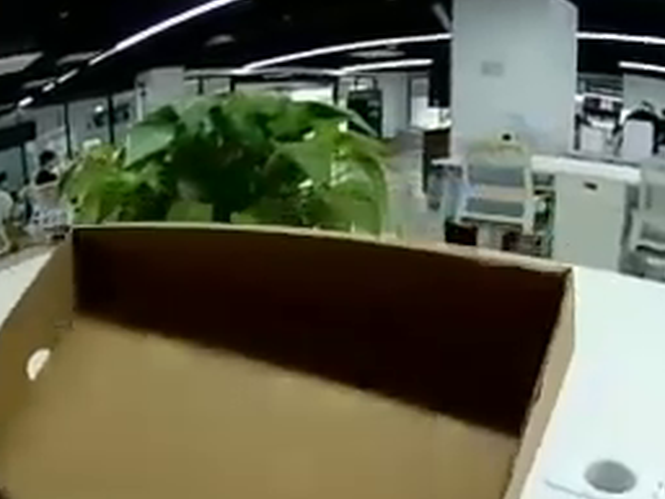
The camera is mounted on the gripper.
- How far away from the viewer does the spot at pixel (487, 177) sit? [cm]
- Around 329.8 cm.
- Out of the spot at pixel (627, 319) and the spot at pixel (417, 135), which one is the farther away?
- The spot at pixel (417, 135) is further away.
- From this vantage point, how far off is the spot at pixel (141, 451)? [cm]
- About 21.9 cm from the camera.
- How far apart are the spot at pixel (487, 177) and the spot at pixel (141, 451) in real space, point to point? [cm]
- They're about 329.1 cm apart.
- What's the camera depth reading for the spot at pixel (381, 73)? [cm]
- 607.5 cm, roughly.
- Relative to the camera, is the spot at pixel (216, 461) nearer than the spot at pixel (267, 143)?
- Yep
